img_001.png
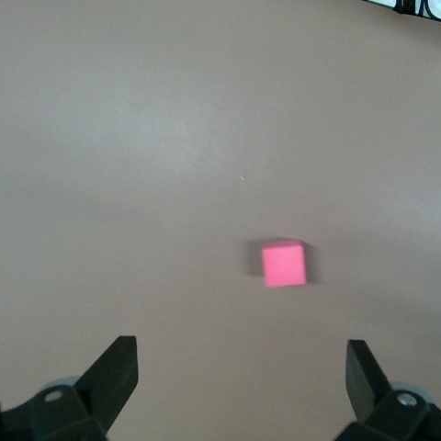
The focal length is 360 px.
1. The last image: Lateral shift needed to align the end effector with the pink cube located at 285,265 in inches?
My estimate is 1.6 inches right.
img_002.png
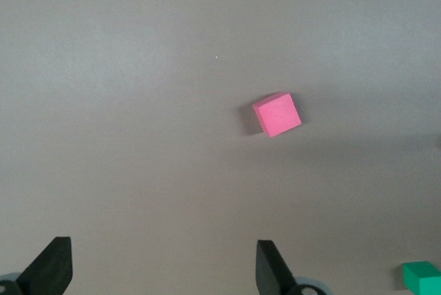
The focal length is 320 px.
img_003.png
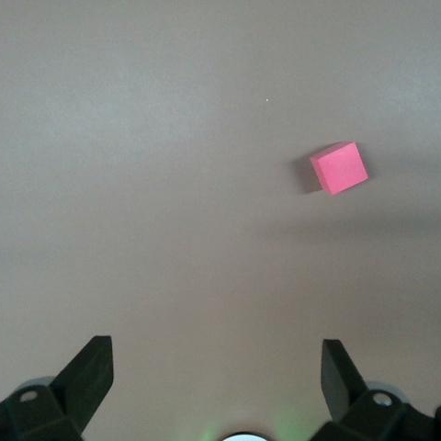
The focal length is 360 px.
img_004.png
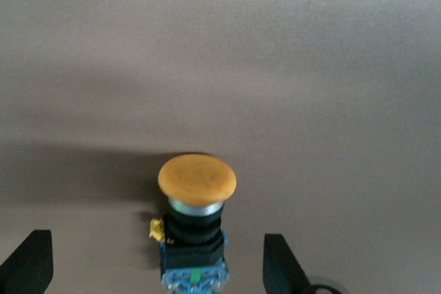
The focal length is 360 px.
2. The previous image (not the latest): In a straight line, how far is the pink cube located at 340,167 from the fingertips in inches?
The pink cube located at 340,167 is 16.5 inches away.
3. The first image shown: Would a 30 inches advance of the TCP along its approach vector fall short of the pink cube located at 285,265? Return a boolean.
false
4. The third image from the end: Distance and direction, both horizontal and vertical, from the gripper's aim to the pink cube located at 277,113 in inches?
Jog 6.8 inches right and 2.8 inches up.
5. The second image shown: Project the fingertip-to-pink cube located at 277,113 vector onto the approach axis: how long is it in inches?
Close to 15.4 inches.
